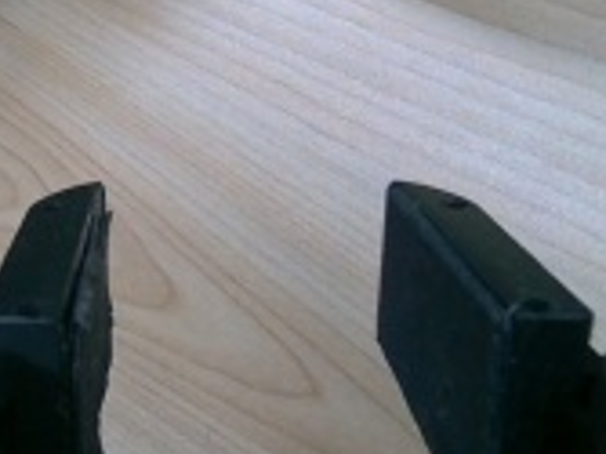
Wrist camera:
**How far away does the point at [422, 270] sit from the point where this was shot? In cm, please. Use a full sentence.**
Along the camera's viewing axis, the point at [422, 270] is 9 cm out.

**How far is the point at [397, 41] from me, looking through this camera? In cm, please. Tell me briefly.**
The scene depth at the point at [397, 41] is 21 cm.

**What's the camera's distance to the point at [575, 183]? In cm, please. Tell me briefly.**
The depth of the point at [575, 183] is 19 cm.

